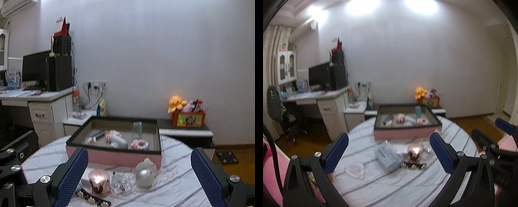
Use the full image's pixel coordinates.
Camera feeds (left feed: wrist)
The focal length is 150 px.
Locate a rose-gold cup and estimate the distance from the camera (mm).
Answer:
(100, 183), 263 mm

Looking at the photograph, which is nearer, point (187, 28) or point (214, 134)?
point (187, 28)

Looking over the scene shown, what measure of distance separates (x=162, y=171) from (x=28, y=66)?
187.3cm

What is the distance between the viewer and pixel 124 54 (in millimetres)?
1455

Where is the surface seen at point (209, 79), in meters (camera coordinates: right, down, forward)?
(0.873, -0.267, 1.374)

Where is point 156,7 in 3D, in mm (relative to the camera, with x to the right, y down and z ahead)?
(280, -1019, 1282)

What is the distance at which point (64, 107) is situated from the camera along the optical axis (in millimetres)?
1368

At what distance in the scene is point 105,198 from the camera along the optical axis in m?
0.262

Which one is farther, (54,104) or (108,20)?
(108,20)

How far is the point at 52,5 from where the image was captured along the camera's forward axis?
1417mm

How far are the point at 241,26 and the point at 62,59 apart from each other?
6.691 ft

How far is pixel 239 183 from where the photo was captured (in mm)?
56

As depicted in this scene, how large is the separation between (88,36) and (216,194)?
1679 millimetres

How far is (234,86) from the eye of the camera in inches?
52.56

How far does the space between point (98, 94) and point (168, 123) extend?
798mm

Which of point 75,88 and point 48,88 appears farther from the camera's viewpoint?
point 75,88

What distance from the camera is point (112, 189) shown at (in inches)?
11.31

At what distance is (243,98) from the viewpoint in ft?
4.408

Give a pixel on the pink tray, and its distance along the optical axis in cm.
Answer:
(115, 157), 37.2 cm
